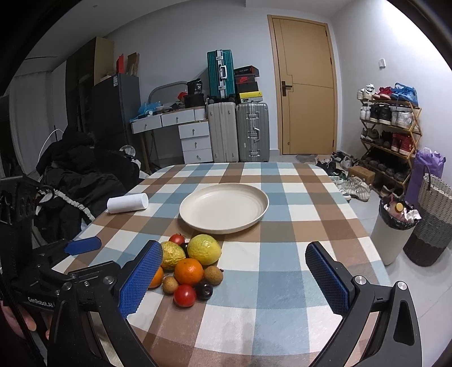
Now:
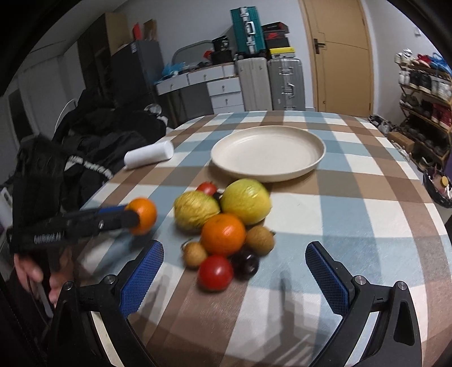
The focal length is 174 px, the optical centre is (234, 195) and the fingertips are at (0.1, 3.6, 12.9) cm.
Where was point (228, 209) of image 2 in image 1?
[191, 255]
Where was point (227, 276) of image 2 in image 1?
[192, 297]
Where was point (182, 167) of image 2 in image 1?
[156, 217]
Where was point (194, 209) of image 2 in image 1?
[168, 254]
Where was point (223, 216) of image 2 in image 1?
[188, 259]
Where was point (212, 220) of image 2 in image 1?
[181, 262]
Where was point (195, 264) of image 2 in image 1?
[171, 290]
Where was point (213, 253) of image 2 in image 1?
[182, 283]
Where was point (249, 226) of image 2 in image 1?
[206, 266]
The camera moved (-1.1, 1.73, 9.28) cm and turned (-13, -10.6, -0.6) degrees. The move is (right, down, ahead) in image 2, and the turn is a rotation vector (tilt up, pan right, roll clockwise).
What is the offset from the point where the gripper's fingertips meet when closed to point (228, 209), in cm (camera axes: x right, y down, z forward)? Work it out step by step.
Match in image 1: (191, 255)
Lens distortion: small
Without the rotation = (191, 255) rotated by (13, 10.6, 0.6) degrees = (225, 212)
Parallax in x = 225 − 228 = -3 px, too small to triangulate
Depth by eye ≈ 18.1 cm
Right of the camera = (x − centre x) × depth ÷ focal length = (228 − 234) × 18.1 ÷ 174 = -0.6 cm
Down from the camera = (y − centre y) × depth ÷ focal length = (209 − 195) × 18.1 ÷ 174 = 1.5 cm
Offset = (right, down, depth) − fingertips = (-0.6, 1.5, 18.1) − (0.1, 3.6, 12.9) = (-0.7, -2.1, 5.2) cm
Would closing now pinch that exact spot? no
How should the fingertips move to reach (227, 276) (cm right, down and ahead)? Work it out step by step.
Match in image 1: (192, 297)
Lens distortion: too large to triangulate
Depth by eye ≈ 13.7 cm
Right of the camera ≈ -0.6 cm
Down from the camera ≈ 6.9 cm
Offset = (right, down, depth) − fingertips = (-0.6, 6.9, 13.7) − (0.1, 3.6, 12.9) = (-0.7, 3.3, 0.8) cm
Would closing now pinch that exact spot? no
